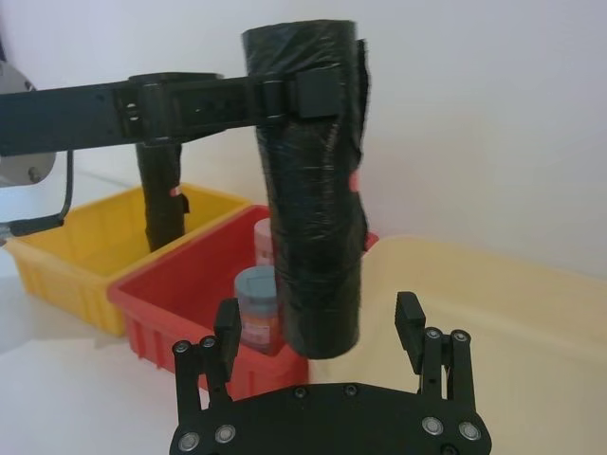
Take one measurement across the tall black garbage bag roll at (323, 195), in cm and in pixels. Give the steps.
Real size ≈ 15.5 cm
Opposite edges: (300, 23), (345, 352)
Apparent size = √((345 - 300)² + (352 - 23)²) = 332 px
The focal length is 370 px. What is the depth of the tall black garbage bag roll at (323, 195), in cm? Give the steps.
Depth = focal length · real size / apparent size = 370 · 15.5 / 332 = 17.3 cm
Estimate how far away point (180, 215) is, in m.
0.48
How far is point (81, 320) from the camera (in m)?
0.37
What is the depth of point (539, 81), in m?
0.37
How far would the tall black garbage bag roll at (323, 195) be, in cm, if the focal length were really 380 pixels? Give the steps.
Depth = focal length · real size / apparent size = 380 · 15.5 / 332 = 17.7 cm
